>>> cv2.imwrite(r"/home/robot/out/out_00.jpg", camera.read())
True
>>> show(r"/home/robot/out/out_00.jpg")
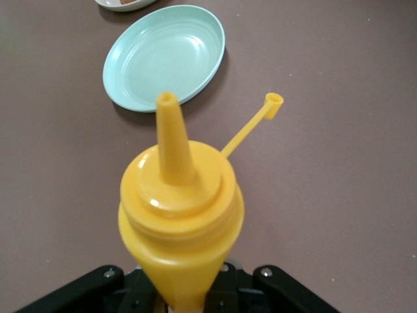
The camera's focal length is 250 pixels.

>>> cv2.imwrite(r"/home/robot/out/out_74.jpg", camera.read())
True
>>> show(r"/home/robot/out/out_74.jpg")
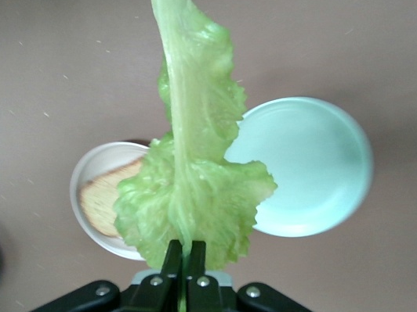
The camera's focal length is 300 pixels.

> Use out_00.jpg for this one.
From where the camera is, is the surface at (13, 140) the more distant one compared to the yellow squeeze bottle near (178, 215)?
yes
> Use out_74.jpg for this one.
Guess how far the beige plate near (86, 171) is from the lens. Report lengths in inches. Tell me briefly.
Depth: 18.6in.
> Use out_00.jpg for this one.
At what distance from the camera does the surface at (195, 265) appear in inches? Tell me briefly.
Roughly 3.1in.
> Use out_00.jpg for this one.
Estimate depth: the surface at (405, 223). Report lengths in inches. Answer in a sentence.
I'd say 9.3in.
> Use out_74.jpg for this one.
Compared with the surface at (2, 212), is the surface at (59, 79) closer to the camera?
yes
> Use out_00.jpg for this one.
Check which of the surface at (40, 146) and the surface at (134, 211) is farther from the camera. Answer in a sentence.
I'd go with the surface at (40, 146).
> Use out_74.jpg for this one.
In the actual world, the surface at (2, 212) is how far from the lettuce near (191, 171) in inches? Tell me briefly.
Roughly 22.4in in a straight line.
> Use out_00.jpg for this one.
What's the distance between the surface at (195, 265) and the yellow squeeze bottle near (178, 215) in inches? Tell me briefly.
Around 0.8in, point to point.
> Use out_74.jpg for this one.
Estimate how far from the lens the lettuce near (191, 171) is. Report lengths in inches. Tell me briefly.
Roughly 5.4in from the viewpoint.
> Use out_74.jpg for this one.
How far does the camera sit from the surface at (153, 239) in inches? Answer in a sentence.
The camera is 5.7in from the surface at (153, 239).
